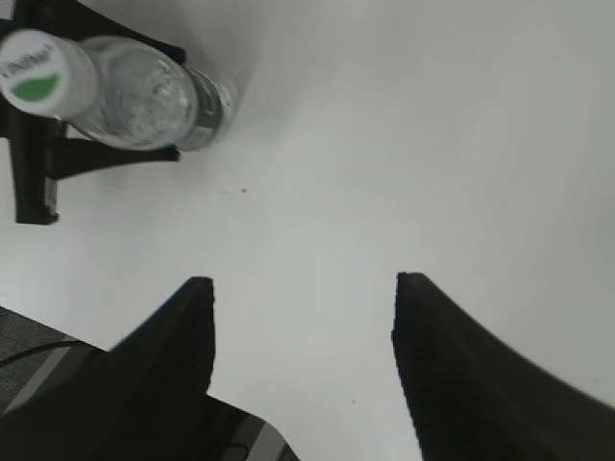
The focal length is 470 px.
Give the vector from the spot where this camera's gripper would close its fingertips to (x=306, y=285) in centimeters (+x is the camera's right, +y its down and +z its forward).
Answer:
(-0.2, 3.1, 24.7)

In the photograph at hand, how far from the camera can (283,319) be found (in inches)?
14.70

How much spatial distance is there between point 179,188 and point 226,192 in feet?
0.12

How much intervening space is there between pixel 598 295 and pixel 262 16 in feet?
1.04

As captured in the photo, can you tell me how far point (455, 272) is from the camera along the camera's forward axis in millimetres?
354

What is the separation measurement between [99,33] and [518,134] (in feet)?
0.92

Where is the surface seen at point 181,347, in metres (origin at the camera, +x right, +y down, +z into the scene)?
(-0.025, 0.027, 0.094)

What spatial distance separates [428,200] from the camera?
0.35 metres

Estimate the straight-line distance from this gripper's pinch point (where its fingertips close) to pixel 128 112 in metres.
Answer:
0.17

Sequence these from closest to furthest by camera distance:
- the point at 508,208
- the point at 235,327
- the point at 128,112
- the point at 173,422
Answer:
the point at 173,422
the point at 128,112
the point at 508,208
the point at 235,327

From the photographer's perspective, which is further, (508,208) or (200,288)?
(508,208)

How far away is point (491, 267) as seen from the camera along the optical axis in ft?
1.15

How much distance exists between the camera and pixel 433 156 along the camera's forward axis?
0.34 meters

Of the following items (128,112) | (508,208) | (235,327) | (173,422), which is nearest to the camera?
(173,422)

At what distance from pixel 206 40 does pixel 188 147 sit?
9.8 cm

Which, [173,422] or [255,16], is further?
[255,16]

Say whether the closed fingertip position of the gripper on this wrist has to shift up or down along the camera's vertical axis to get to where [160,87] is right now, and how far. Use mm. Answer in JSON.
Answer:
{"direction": "up", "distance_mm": 92}

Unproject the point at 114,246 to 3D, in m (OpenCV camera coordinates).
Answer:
(-0.157, 0.027, 0.382)

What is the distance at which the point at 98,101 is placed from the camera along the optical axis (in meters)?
0.21

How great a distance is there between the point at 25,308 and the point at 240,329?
18.3cm

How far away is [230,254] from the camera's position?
14.64 inches

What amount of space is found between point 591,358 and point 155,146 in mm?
339

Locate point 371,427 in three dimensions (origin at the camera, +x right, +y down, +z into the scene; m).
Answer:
(0.049, 0.170, 0.376)

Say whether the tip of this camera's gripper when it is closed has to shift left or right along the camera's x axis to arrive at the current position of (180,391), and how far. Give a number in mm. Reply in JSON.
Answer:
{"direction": "left", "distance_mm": 24}

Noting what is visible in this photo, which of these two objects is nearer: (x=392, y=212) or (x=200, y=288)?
(x=200, y=288)

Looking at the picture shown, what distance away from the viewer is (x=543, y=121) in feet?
1.09

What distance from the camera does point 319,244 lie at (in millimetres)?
363
